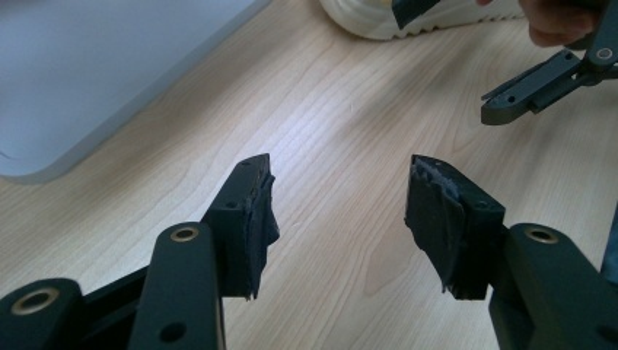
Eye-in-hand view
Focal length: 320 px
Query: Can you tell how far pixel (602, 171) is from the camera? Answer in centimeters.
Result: Roughly 25.9 centimeters
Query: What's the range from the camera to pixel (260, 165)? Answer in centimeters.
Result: Roughly 9.9 centimeters
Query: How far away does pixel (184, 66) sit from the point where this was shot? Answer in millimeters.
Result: Roughly 216 millimeters
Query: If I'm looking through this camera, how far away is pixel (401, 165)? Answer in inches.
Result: Roughly 8.8 inches
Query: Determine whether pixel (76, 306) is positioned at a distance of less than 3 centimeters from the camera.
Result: Nope
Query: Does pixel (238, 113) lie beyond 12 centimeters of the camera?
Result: Yep
